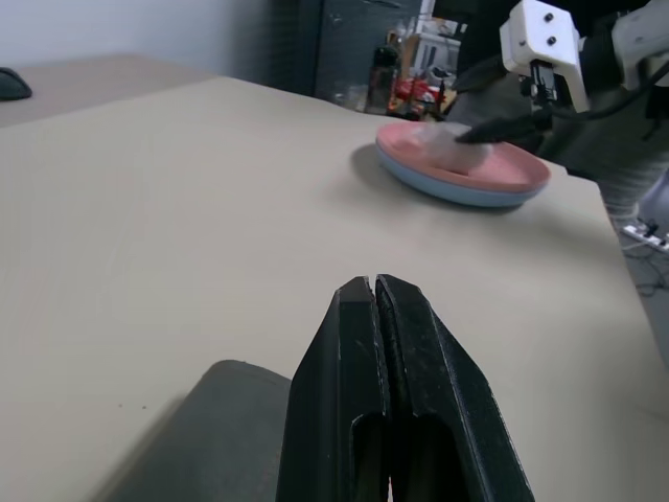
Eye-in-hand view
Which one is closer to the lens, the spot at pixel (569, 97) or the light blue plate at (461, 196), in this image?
the spot at pixel (569, 97)

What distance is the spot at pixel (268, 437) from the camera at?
0.145 metres

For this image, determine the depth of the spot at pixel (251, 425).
0.147 metres

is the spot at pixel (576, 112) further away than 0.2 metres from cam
yes

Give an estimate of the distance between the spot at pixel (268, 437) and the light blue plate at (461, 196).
0.302 metres

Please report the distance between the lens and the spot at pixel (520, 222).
0.385 metres

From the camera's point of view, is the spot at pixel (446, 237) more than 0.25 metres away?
yes

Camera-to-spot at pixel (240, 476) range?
0.133 metres

